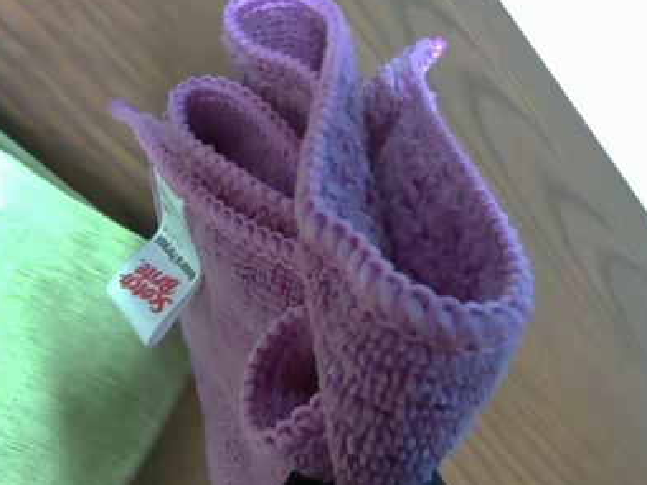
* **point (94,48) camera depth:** 24 centimetres
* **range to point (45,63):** 23 centimetres
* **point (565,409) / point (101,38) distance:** 38 centimetres
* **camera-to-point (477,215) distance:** 8 centimetres
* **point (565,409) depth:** 38 centimetres
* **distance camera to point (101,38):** 24 centimetres
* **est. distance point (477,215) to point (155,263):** 11 centimetres
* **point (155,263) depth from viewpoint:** 17 centimetres
